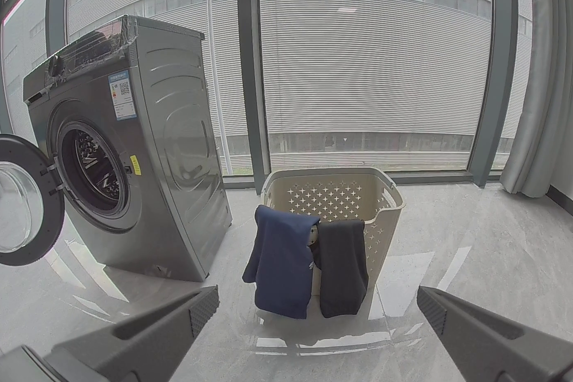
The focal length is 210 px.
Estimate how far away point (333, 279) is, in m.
0.526
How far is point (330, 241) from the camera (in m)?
0.499
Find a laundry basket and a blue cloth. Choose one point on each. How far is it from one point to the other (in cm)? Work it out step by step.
Laundry basket: at (365, 193), depth: about 75.1 cm
Blue cloth: at (280, 263), depth: about 50.2 cm
Offset in the image plane: about 31.2 cm
Depth offset = 75.1 - 50.2 = 24.9 cm
Distance = sqrt(offset in the image plane^2 + depth offset^2) = sqrt(31.2^2 + 24.9^2) = 39.9 cm
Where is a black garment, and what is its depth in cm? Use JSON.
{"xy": [340, 257], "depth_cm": 51.0}
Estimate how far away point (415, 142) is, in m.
1.307
